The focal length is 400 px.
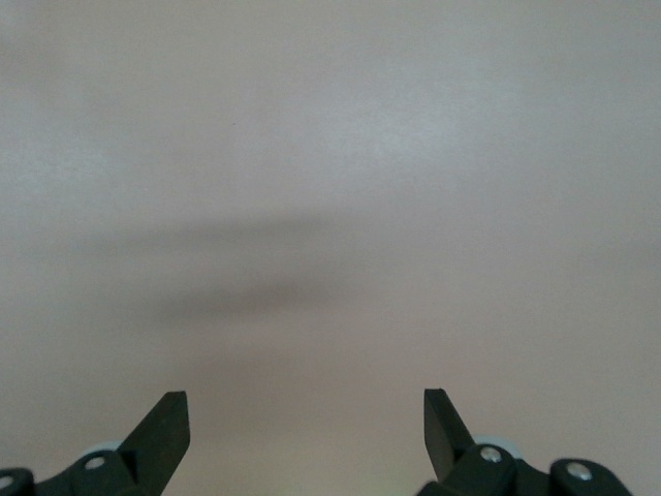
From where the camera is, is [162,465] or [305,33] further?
[305,33]

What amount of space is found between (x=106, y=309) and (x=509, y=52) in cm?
68.7

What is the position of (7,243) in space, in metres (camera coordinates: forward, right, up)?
(0.589, -0.484, 0.009)

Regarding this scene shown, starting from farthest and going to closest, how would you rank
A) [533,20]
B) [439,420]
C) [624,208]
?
[624,208] > [533,20] > [439,420]

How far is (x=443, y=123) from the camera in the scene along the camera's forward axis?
1.795 ft

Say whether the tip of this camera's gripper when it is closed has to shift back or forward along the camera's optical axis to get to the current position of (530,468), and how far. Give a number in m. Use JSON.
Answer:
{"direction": "back", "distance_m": 0.057}

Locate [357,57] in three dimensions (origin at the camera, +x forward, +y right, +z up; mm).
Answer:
(531, 33, 256)

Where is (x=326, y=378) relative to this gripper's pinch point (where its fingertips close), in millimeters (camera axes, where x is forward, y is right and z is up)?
(466, 1, -144)

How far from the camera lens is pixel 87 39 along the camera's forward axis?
0.53 m

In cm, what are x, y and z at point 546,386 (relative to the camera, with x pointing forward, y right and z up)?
(62.8, 33.9, -21.8)

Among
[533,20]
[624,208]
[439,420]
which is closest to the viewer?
[439,420]

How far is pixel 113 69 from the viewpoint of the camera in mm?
537

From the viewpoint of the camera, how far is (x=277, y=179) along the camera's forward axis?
566mm

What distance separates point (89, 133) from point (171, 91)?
13.4 cm

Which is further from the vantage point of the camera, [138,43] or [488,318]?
[488,318]

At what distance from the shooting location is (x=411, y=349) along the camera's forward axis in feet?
2.03

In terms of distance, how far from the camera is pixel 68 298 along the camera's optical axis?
60.6cm

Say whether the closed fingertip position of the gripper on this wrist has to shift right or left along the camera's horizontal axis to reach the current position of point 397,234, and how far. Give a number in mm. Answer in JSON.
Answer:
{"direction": "right", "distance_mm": 103}

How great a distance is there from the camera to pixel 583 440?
2.125 ft

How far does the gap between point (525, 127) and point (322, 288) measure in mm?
364

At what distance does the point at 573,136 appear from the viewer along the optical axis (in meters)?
0.55

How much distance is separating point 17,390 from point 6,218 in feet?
0.92

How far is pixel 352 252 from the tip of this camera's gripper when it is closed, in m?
0.43

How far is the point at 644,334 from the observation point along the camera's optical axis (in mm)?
606

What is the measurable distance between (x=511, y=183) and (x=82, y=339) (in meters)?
0.69

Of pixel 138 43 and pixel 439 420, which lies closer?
pixel 439 420

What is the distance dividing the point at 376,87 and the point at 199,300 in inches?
15.75
